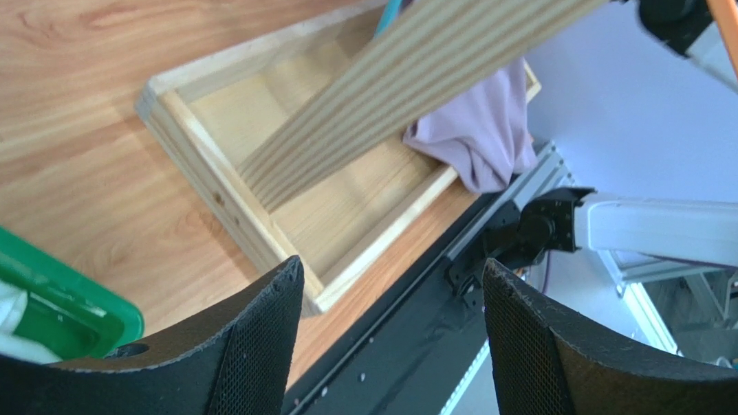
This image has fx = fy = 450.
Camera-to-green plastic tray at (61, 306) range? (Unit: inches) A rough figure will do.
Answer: It's about 12 inches away.
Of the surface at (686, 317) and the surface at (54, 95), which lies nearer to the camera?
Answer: That would be the surface at (54, 95).
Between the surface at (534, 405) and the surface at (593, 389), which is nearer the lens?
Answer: The surface at (593, 389), by the look of it.
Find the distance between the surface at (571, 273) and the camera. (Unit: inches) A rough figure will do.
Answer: It's 28 inches away.
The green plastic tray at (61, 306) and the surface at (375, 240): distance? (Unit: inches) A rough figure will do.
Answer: It's about 10 inches.
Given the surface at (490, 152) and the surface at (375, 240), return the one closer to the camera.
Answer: Going with the surface at (375, 240).
